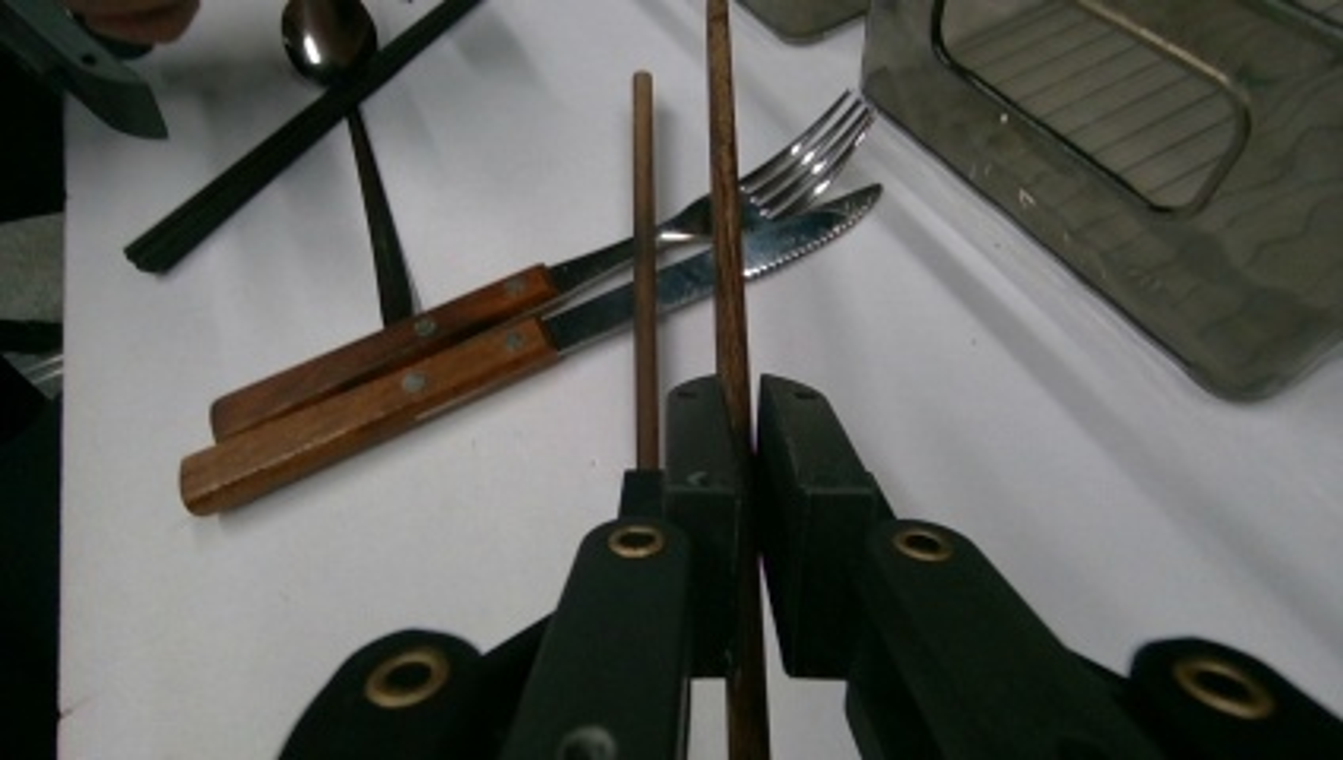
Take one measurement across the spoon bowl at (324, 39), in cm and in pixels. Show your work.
True span ~ 3.4 cm
Opposite edges: (283, 42), (375, 42)
Apparent span = 375 - 283 = 92 px
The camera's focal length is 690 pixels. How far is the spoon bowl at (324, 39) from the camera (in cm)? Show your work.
Depth = focal length * true span / apparent span = 690 * 3.4 / 92 = 25.5 cm
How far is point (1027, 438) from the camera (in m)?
0.160
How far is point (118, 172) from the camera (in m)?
0.265
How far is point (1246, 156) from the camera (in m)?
0.128
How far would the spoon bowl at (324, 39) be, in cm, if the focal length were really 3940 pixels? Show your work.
Depth = focal length * true span / apparent span = 3940 * 3.4 / 92 = 145.6 cm
